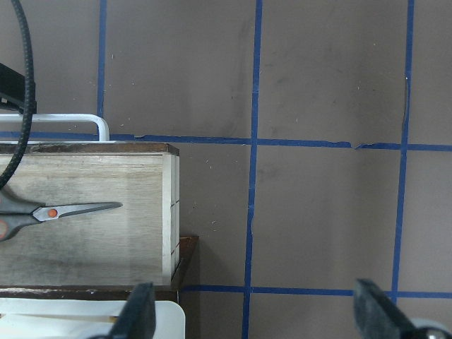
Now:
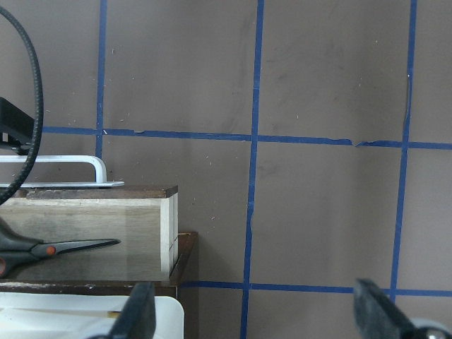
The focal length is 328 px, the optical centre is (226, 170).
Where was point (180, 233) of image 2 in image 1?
[181, 237]
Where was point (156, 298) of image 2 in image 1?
[156, 302]
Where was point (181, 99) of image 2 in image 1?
[180, 103]
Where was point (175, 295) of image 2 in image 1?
[176, 299]
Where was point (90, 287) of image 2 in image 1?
[92, 292]
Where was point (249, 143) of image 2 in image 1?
[249, 146]
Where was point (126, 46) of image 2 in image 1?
[125, 52]
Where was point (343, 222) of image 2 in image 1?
[343, 224]
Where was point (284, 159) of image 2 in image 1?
[284, 163]
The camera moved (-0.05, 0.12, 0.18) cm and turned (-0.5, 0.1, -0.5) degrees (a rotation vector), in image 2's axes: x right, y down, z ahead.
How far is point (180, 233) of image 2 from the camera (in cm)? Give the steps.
In image 1: (181, 237)
Lens distortion: small
With the camera's turn undone = (181, 237) rotated by (0.5, -0.1, 0.5) degrees = (180, 234)
Shift in y = 234 − 233 = 1 px, too small to triangulate
Estimated depth ≈ 52.4 cm
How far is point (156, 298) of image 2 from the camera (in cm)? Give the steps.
In image 1: (156, 302)
Lens distortion: small
With the camera's turn undone = (156, 302) rotated by (0.5, -0.1, 0.5) degrees = (155, 298)
Shift in x = 155 − 156 = -1 px, too small to triangulate
Estimated depth ≈ 31.2 cm
